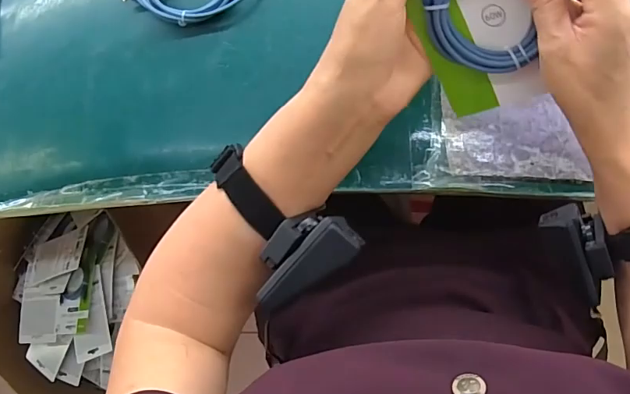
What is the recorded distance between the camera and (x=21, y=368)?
0.861m

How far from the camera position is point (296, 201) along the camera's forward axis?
0.300 meters

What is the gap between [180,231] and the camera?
0.315 m

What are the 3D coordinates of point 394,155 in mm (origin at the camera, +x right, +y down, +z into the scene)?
(60, -33, 364)

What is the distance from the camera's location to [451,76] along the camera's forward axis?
305 millimetres

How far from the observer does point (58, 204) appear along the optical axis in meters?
0.428

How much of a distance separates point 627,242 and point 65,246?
0.942 metres

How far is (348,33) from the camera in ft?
0.861

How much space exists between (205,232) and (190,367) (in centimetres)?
8.7

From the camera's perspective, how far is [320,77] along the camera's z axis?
27.3cm

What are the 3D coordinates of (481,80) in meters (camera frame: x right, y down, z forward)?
(0.107, -0.081, 0.302)

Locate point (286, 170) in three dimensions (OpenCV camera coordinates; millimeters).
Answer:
(-17, -16, 286)

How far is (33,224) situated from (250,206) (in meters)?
0.881

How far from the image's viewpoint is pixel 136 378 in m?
0.269

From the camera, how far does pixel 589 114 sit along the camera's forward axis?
0.770ft
